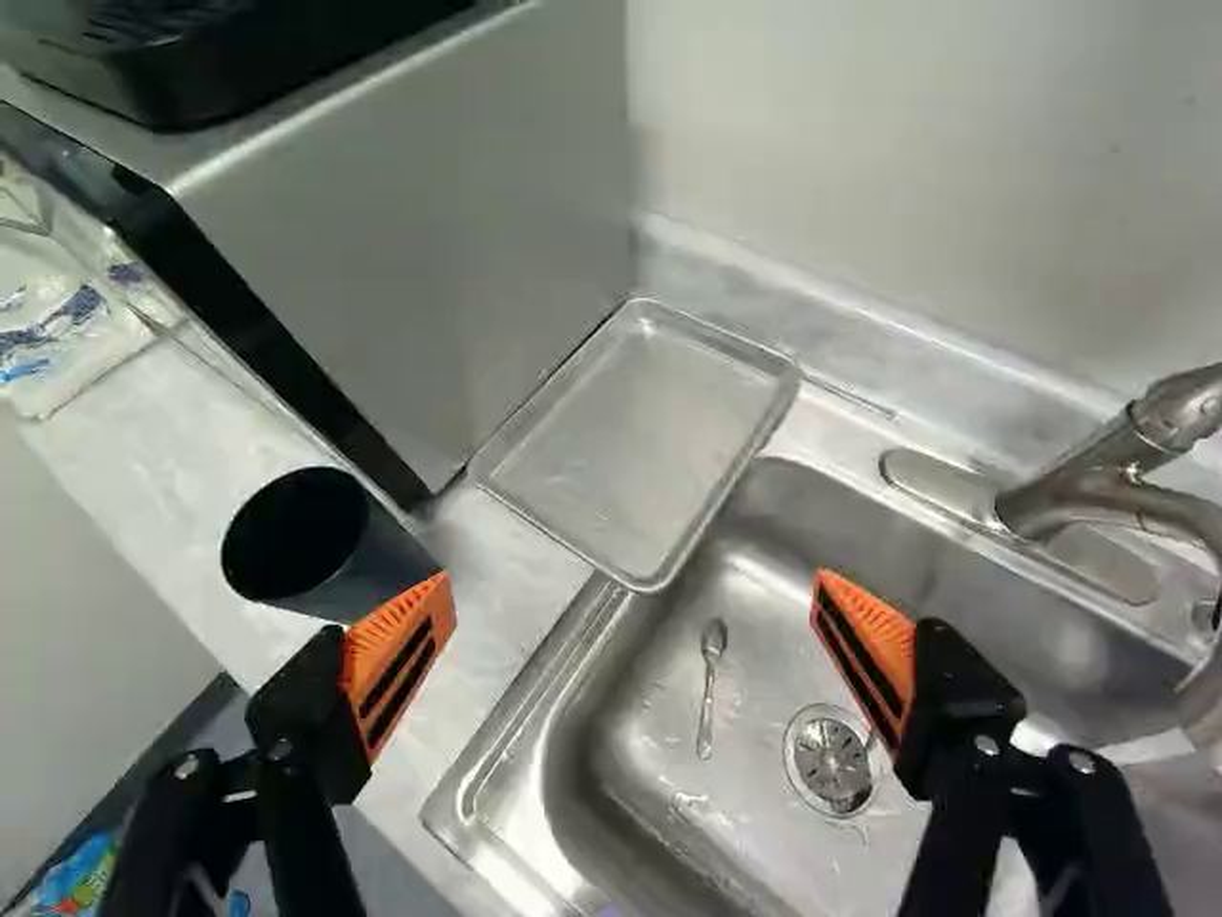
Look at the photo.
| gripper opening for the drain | 10.0 centimeters |
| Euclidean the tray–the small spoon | 32.3 centimeters |
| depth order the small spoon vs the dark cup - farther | The small spoon |
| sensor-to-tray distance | 50.5 centimeters |
